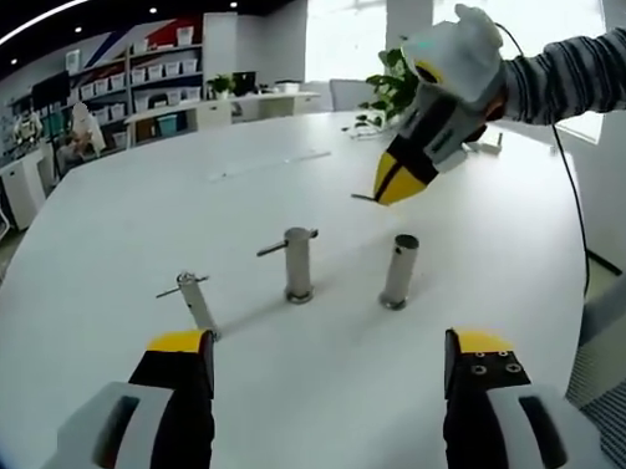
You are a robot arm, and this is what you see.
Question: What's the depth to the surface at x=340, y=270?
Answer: About 26.2 centimetres.

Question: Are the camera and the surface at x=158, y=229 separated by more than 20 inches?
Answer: Nope.

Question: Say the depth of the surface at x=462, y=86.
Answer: About 15.0 centimetres.

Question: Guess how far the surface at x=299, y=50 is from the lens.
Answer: About 377.5 centimetres.

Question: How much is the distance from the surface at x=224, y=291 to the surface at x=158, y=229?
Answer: About 16.9 centimetres.

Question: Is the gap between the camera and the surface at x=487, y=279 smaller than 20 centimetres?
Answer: Nope.

